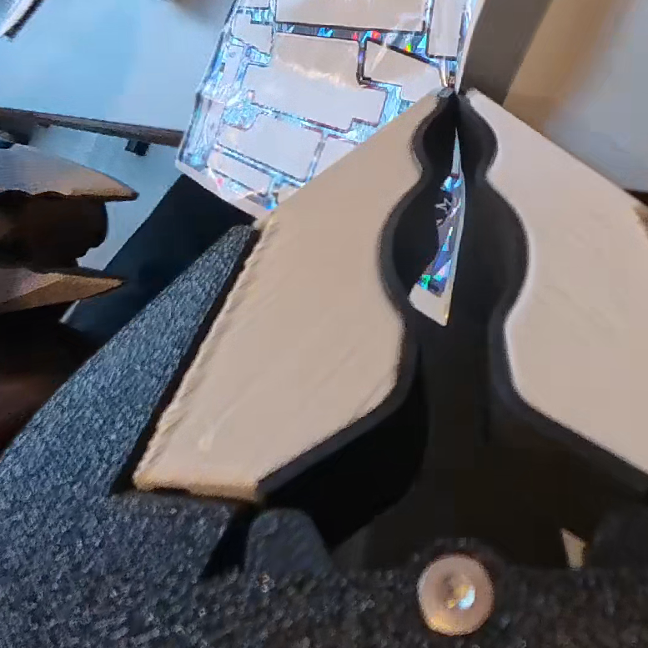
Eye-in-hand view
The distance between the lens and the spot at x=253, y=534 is 68 mm.
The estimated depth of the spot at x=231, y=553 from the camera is 68 mm.
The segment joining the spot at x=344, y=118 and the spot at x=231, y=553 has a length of 142 mm.
